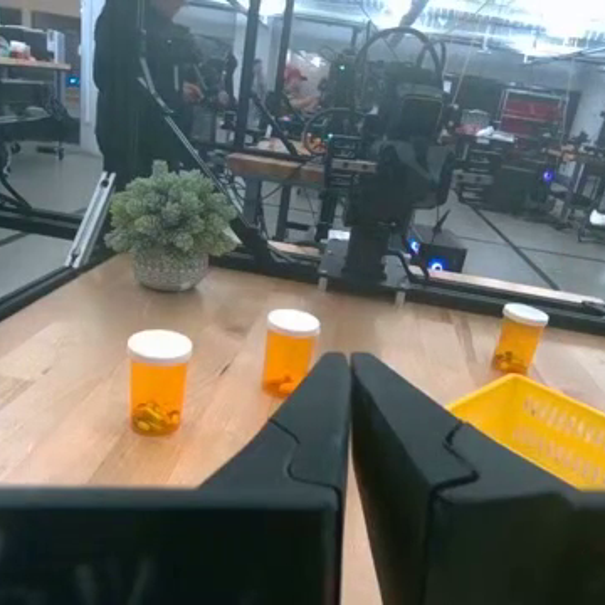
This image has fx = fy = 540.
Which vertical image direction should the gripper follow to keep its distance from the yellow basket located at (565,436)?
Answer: up
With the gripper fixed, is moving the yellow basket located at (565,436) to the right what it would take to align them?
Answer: no
